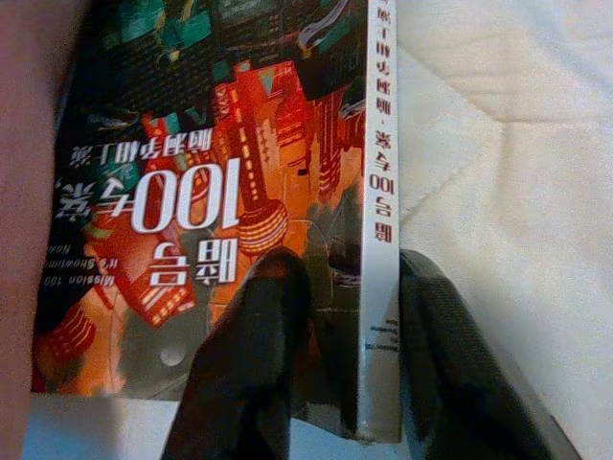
the book at column 192, row 143 distance from viewpoint (mm)	129
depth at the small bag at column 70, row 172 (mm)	not in this picture
